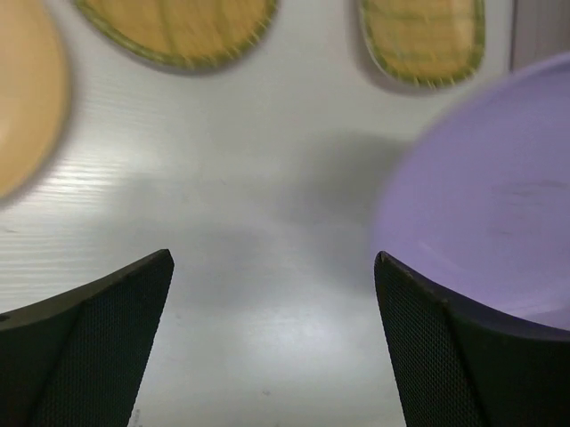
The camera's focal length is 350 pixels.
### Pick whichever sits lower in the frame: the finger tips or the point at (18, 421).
The point at (18, 421).

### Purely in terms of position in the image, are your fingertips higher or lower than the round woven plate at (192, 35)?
Lower.

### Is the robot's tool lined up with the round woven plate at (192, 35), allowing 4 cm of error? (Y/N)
N.

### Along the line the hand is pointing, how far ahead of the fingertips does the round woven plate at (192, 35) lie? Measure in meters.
0.211 m.

